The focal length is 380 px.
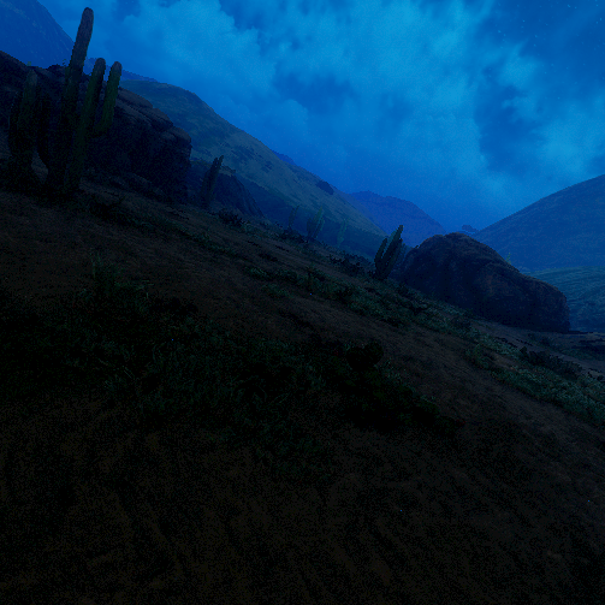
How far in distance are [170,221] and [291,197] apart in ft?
207

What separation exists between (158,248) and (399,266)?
25933 mm

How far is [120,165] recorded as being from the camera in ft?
58.5

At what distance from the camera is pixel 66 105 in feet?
25.4

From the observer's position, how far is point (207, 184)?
2514 cm

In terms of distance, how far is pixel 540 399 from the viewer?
7512 millimetres

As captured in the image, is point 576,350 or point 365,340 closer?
point 365,340

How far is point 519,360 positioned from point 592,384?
7.89ft

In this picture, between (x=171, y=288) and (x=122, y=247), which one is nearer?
(x=171, y=288)

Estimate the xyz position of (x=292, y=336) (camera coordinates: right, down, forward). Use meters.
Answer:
(-0.14, 0.45, 5.14)

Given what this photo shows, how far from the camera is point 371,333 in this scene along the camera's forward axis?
7.33 m

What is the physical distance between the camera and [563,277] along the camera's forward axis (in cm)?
6188

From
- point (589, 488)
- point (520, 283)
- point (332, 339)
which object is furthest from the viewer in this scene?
point (520, 283)

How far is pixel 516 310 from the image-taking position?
24.4 metres

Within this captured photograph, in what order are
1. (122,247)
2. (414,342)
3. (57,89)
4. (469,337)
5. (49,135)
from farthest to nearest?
(57,89) > (49,135) > (469,337) > (414,342) > (122,247)

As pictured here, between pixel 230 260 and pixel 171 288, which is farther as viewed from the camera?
pixel 230 260

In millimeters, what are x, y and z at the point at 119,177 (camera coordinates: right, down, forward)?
(-8575, -5842, 17444)

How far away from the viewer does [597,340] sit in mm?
21929

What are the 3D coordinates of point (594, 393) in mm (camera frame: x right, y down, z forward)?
(7381, 2333, 10376)

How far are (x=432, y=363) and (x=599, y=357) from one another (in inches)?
725

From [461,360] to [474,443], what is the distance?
4545 millimetres

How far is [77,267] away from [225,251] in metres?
5.95

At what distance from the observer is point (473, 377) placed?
23.5 feet
